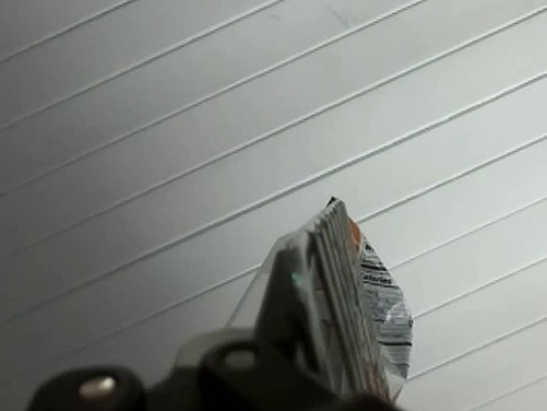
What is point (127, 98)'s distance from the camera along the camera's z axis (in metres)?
1.126

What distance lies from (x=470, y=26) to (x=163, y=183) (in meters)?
0.478

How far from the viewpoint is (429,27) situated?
3.554ft

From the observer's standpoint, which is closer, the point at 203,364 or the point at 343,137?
the point at 203,364

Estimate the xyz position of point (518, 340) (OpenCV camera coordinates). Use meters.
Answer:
(0.361, 0.200, 1.155)

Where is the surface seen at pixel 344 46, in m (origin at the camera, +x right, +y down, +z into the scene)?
(0.099, -0.220, 1.097)

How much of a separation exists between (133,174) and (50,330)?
25.2cm

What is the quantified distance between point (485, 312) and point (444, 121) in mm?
287

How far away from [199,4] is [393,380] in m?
0.735

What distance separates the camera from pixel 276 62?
1.107 metres

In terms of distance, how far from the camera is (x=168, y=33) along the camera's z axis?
3.636 feet

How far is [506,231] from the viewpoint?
1.126 m

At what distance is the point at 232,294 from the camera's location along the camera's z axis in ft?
3.803

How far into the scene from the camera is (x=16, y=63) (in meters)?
1.127

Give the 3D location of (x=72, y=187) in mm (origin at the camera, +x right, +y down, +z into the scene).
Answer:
(-272, -26, 1150)

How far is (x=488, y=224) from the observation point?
112.7cm

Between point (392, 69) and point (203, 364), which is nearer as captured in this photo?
point (203, 364)

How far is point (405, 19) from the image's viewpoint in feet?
3.557

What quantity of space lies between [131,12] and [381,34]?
0.339 m

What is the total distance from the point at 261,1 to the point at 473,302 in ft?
1.717
